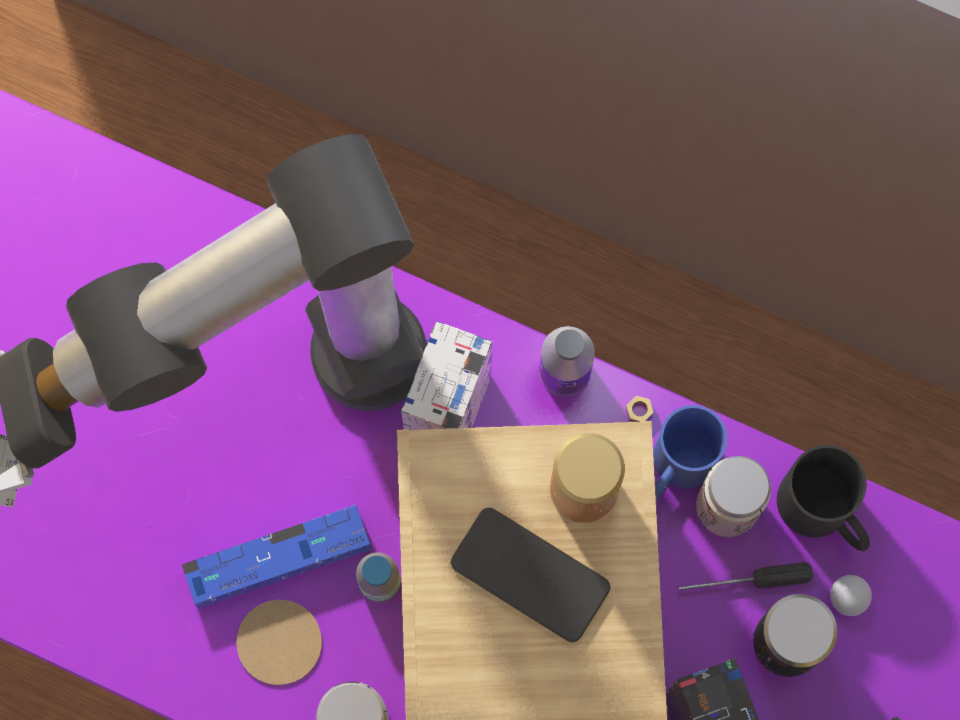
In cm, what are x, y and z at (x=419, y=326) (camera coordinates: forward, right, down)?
(271.0, -6.4, -3.6)

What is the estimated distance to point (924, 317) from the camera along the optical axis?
128.42 inches

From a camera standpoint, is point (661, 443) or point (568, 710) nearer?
point (568, 710)

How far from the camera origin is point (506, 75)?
10.158 ft

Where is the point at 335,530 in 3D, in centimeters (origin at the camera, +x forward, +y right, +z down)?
(265.9, -15.1, 17.8)

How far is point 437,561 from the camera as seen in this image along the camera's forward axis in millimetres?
2449

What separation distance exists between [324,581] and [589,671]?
378 millimetres

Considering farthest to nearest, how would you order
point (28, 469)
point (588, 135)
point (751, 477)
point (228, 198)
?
point (588, 135), point (228, 198), point (751, 477), point (28, 469)

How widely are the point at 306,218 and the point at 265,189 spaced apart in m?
1.451

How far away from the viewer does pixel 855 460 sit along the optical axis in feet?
8.538

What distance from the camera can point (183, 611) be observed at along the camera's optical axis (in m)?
2.678

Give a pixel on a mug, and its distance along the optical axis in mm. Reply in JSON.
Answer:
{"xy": [688, 447], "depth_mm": 2713}

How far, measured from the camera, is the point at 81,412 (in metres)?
2.724

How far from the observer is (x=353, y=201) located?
214.0 centimetres

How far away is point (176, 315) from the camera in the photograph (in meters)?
2.218

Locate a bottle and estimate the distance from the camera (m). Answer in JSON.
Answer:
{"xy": [378, 577], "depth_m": 2.595}

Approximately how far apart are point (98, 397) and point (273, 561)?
42.9cm

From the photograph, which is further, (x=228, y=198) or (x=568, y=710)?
(x=228, y=198)

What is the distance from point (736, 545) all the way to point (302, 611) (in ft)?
1.520
